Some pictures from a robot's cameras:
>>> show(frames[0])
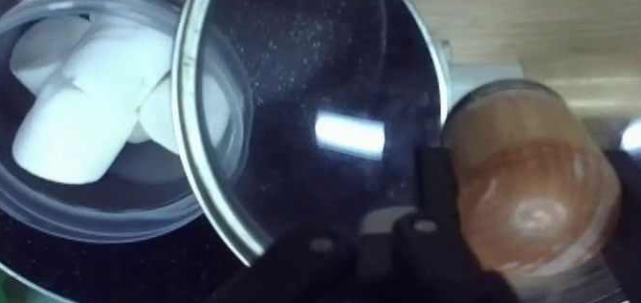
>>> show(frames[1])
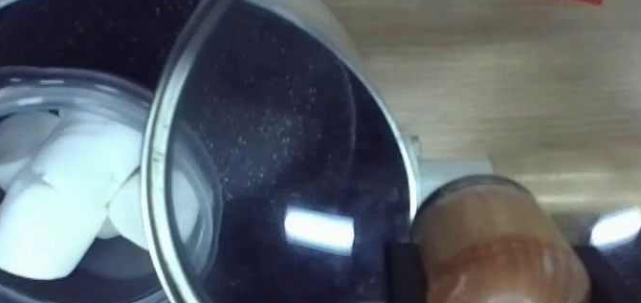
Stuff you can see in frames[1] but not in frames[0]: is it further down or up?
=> up
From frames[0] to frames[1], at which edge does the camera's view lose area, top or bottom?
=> bottom
